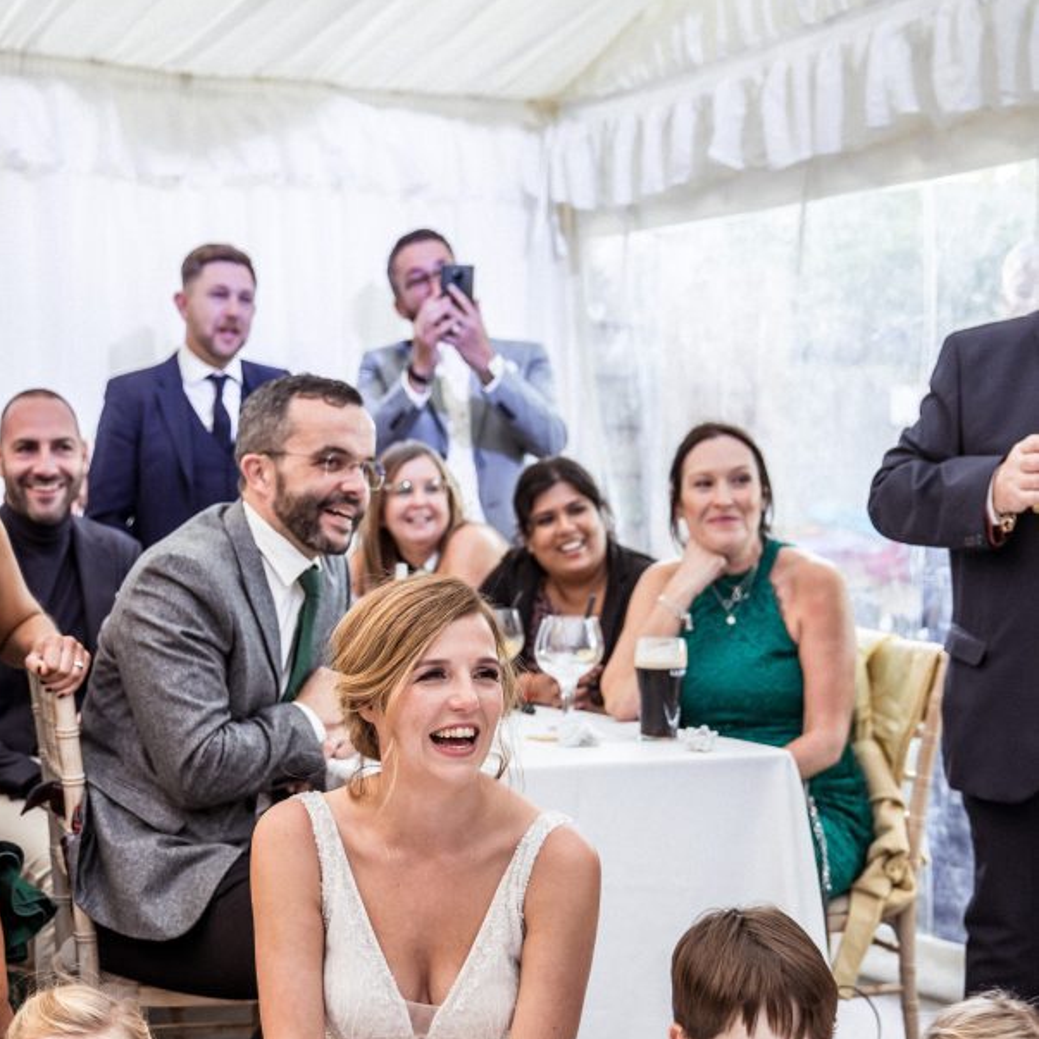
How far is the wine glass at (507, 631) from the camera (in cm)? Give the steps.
Edge pixels: (495, 608), (513, 662)
Actual size ≈ 9.7 cm
Size in pixels = √((513 - 495)² + (662 - 608)²) = 57 px
Focal length ≈ 1830 px
Depth = focal length · actual size / size in pixels = 1830 · 9.7 / 57 = 311.4 cm
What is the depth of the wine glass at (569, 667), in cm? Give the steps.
Edge pixels: (568, 615), (568, 708)
Actual size ≈ 16.0 cm
Size in pixels = 708 - 615 = 93 px
Depth = focal length · actual size / size in pixels = 1830 · 16.0 / 93 = 314.8 cm
